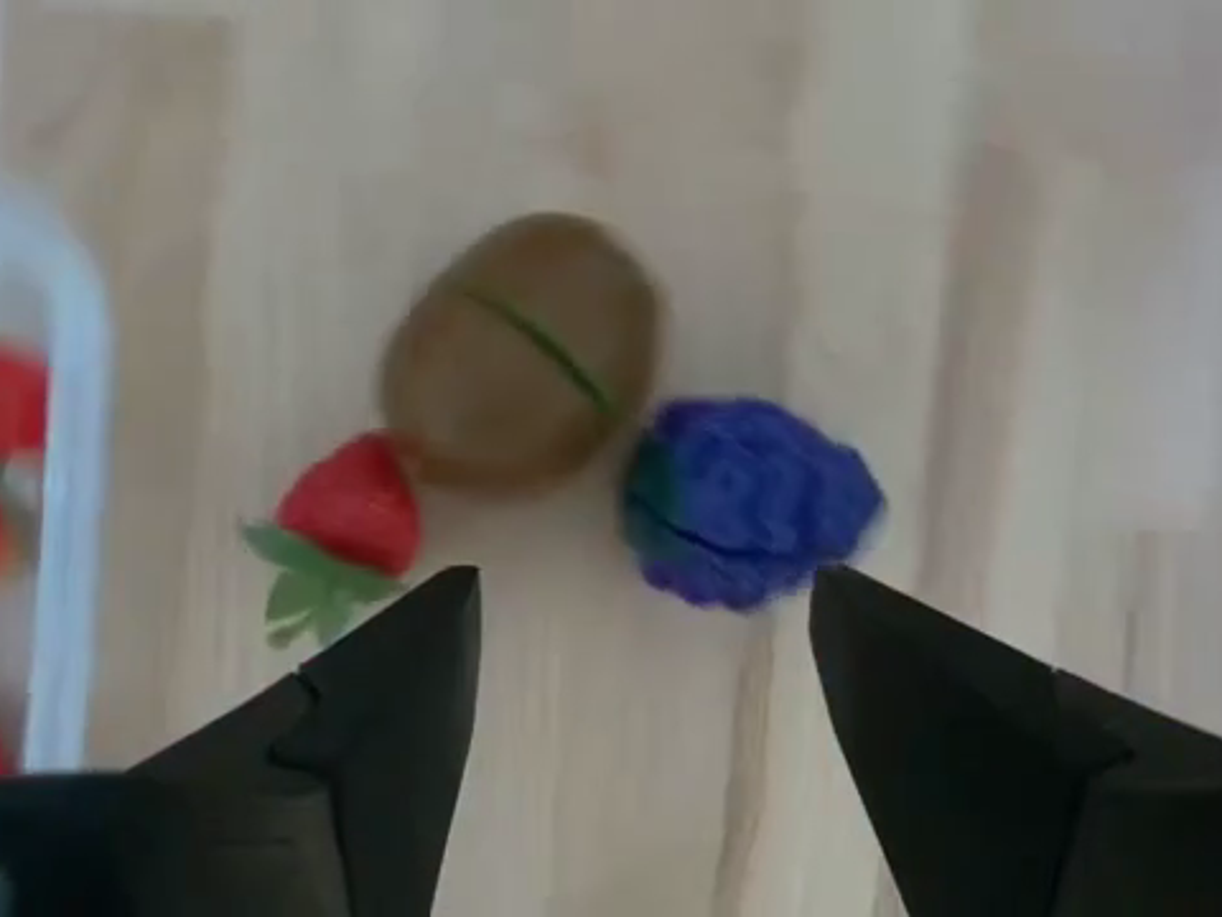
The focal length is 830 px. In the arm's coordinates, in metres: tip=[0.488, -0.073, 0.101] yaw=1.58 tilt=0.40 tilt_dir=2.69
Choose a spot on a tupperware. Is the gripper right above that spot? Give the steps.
Tupperware: pixel (72, 485)
Spot straight below the gripper: (548, 546)
Offset right in the image ≈ -0.111 m
Offset up in the image ≈ 0.016 m
Image right, in the arm's axes = (cos(yaw), sin(yaw)) = (cos(1.58), sin(1.58)) = (-0.009, 1.000)
Image up, in the arm's axes = (-sin(yaw), cos(yaw)) = (-1.000, -0.009)
Move = offset right × image right + offset up × image up = -0.111 × (-0.009, 1.000) + 0.016 × (-1.000, -0.009) = (-0.015, -0.111) m
New position = tip + move = (0.488, -0.073) + (-0.015, -0.111) = (0.473, -0.184) m
Distance to move = √((-0.015)² + (-0.111)²) = 0.112 m
Lined up (within 0.02 m)? 0.112 ≥ 0.02, so no
